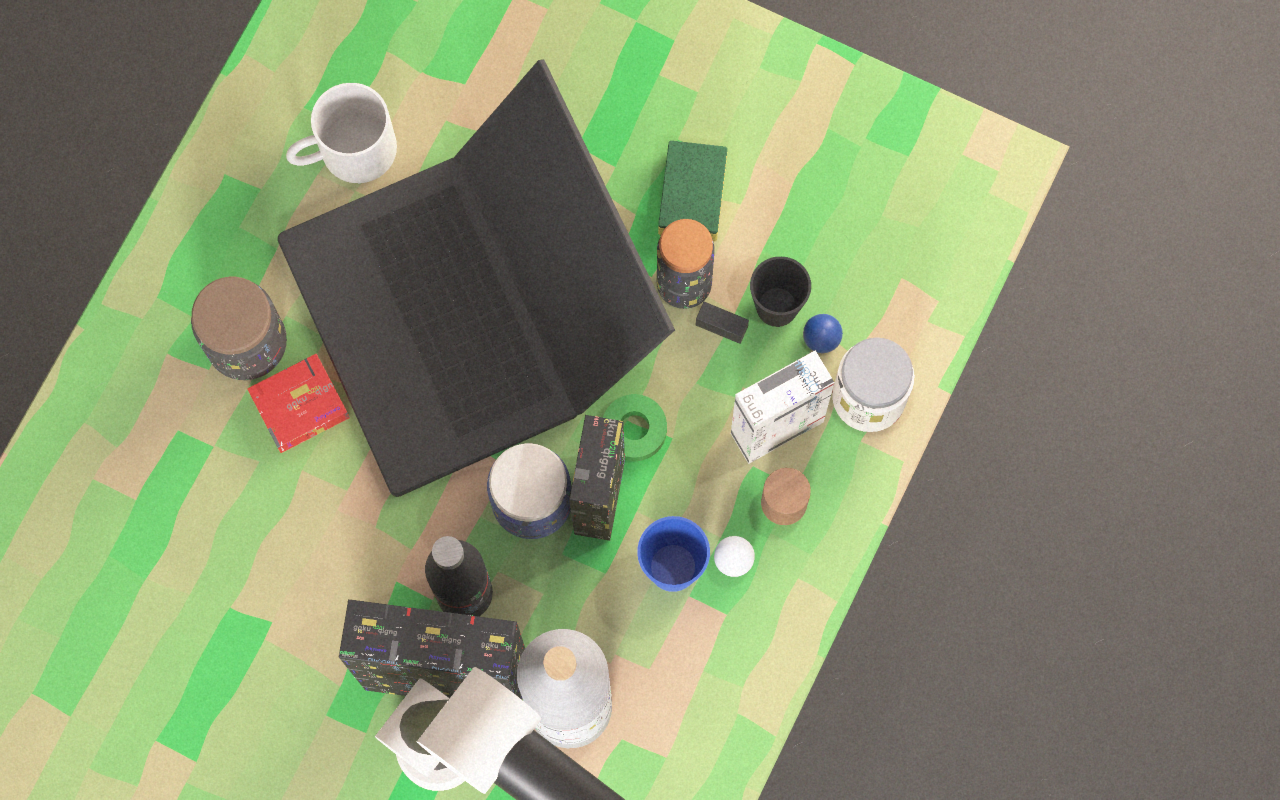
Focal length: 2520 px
From where the picture was taken, the jar at pixel (x=529, y=491) is about 2.60 metres away.
Seen from the camera, the cup at pixel (x=673, y=552) lies at a depth of 2.68 metres.
The estimated depth of the point at (x=513, y=273) from the camera is 2.74 metres.
The distance of the jar at pixel (x=529, y=491) from the cup at pixel (x=673, y=552) is about 0.18 metres.
The range from the camera to the box at pixel (x=597, y=477) is 2.52 metres.
Depth comparison of the point at (x=1171, y=661) and the point at (x=502, y=265): the farther is the point at (x=1171, y=661).
The image puts the point at (x=387, y=80) at a depth of 2.82 metres.
The point at (x=539, y=229) lies at roughly 2.69 metres from the camera.
